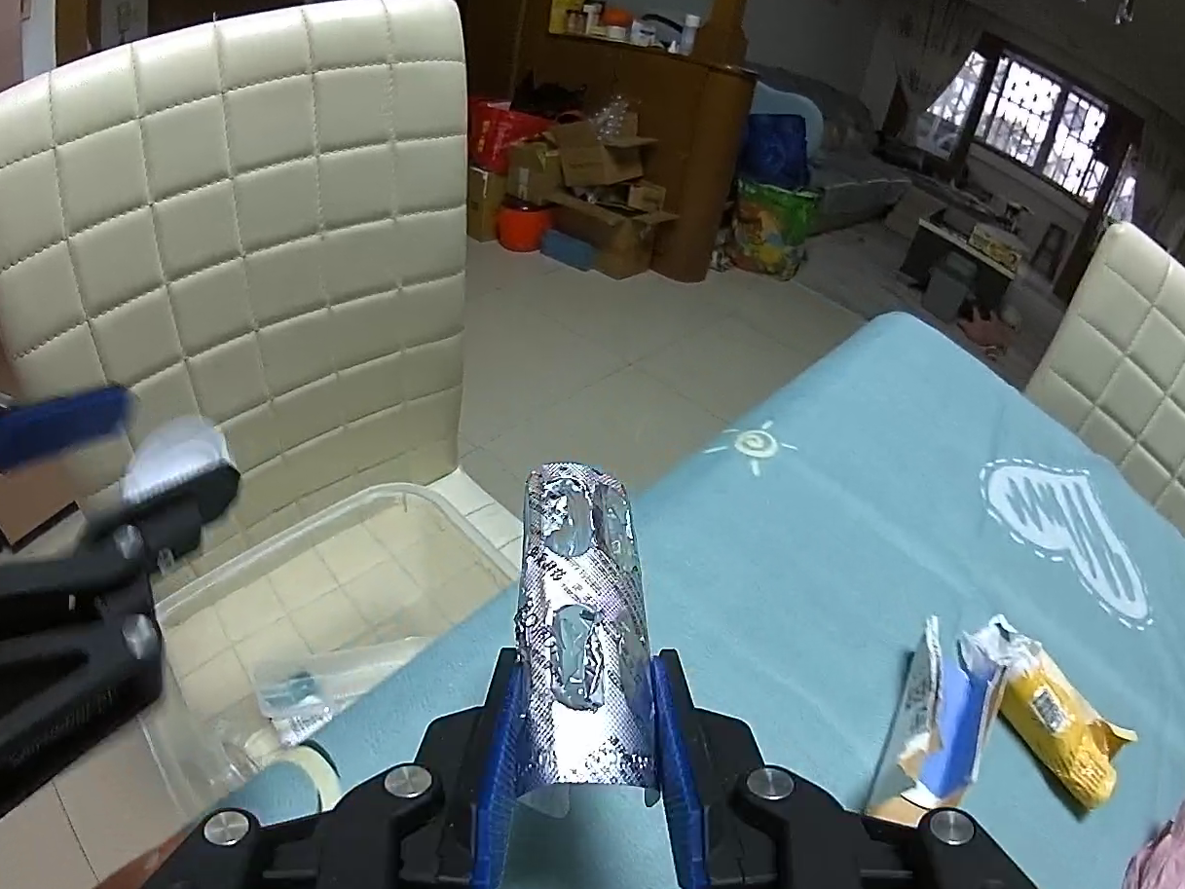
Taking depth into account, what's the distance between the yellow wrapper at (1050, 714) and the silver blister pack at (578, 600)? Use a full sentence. From the yellow wrapper at (1050, 714) to the silver blister pack at (578, 600) it is 21.8 cm.
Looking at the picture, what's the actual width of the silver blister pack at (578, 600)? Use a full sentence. Width-wise, the silver blister pack at (578, 600) comes in at 2.6 cm.
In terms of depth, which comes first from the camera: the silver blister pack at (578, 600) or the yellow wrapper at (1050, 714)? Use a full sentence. From the camera's viewpoint, the closer of the silver blister pack at (578, 600) and the yellow wrapper at (1050, 714) is the silver blister pack.
